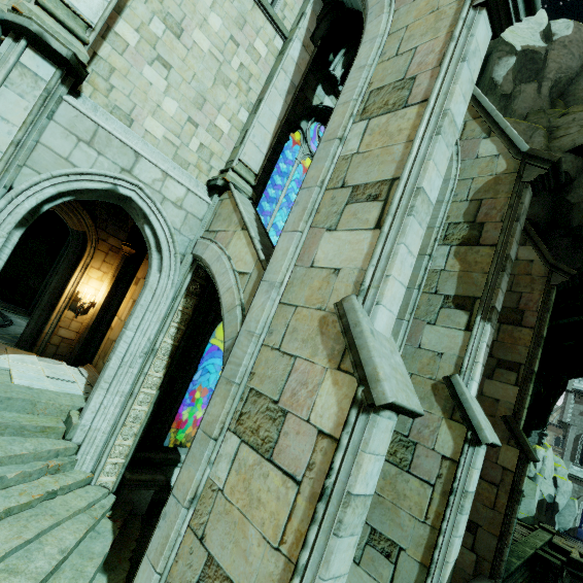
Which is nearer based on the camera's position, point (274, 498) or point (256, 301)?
point (274, 498)

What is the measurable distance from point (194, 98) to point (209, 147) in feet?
3.61

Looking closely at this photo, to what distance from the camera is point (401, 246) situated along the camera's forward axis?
4.20 meters

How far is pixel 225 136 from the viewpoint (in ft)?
28.3

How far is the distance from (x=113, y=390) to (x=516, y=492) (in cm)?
1185

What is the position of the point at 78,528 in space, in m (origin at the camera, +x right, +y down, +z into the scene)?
(-3.68, 4.11, 5.63)

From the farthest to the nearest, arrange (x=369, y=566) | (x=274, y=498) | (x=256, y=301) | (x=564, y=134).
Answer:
(x=564, y=134) → (x=369, y=566) → (x=256, y=301) → (x=274, y=498)

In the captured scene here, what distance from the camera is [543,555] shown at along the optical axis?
1557 cm

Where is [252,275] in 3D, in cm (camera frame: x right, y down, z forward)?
(-69, -28, 593)

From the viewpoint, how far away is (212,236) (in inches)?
300

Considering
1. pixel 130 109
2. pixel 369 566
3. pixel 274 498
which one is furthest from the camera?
pixel 130 109

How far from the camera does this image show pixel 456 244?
817cm

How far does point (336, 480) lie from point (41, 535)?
5.12m

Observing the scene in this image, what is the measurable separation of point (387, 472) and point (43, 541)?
247 inches

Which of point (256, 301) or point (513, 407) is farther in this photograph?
point (513, 407)

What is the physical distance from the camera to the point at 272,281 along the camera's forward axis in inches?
208

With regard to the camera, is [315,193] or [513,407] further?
[513,407]

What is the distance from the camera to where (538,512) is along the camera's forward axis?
33.7 m

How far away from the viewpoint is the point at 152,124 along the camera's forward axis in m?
7.43

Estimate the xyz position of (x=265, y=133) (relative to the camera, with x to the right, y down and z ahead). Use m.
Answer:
(-0.69, -4.17, 8.84)

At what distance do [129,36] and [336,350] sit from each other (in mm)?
7693

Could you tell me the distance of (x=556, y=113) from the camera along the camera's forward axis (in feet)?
46.2

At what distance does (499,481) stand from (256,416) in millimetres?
10107
